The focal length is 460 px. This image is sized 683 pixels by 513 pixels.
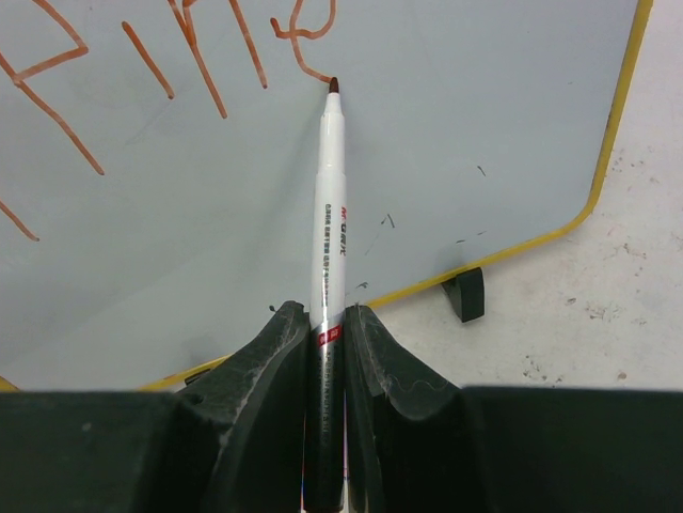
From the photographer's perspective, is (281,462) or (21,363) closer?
(281,462)

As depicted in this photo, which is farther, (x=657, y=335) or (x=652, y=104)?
(x=652, y=104)

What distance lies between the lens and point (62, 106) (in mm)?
129

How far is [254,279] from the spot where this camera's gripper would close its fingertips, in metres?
0.060

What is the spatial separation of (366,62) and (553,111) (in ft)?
0.256

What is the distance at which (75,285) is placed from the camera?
17.6 cm

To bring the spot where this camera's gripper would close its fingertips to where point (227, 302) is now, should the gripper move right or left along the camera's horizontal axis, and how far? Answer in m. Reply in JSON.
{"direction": "left", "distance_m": 0.045}

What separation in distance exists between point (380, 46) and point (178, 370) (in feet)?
0.589

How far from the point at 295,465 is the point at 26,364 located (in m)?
0.163

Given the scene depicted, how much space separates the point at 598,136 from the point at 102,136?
0.186 meters

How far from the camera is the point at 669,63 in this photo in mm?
305

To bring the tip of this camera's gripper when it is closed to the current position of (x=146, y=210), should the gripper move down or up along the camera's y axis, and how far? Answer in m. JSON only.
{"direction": "up", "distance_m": 0.034}

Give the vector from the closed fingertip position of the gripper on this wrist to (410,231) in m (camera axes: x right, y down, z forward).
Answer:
(0.035, -0.029, 0.054)

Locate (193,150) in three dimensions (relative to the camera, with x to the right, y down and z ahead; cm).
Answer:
(-4.8, -3.4, 14.8)

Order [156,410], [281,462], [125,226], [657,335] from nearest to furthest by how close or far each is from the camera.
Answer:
1. [156,410]
2. [281,462]
3. [125,226]
4. [657,335]

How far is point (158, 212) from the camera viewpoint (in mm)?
162

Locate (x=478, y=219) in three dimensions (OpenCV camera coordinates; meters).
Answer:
(0.062, -0.017, 0.210)

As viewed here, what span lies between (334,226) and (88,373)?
0.154 m

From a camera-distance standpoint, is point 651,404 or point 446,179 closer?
point 651,404

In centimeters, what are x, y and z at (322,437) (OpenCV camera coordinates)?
(-0.4, 4.2, 10.7)

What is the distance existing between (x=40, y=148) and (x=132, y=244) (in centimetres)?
4.6

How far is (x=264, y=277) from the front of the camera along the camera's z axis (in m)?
0.200

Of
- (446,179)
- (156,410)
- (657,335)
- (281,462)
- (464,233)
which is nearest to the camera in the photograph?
(156,410)

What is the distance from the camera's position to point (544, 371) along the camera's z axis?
0.812ft

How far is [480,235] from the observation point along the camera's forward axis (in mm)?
219

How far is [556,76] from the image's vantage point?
0.162 metres

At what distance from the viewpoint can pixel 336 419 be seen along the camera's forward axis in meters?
0.111
